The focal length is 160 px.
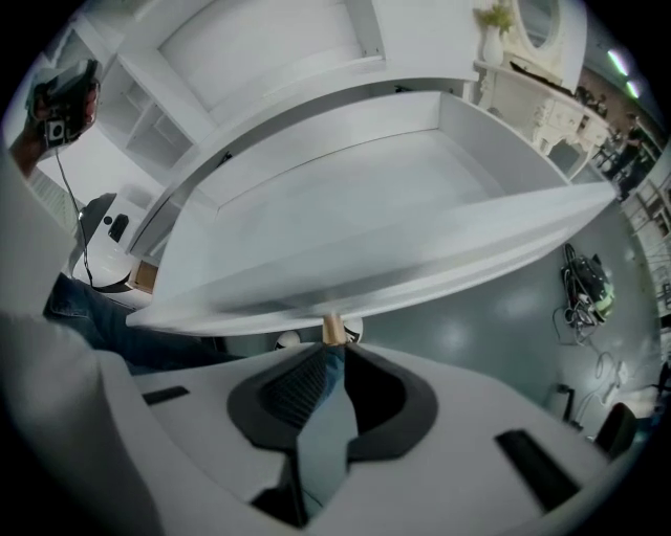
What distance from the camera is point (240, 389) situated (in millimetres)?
44

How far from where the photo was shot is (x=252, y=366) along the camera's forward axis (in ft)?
0.205

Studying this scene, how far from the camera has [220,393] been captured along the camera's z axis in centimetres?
3.9

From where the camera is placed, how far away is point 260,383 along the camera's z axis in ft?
0.163
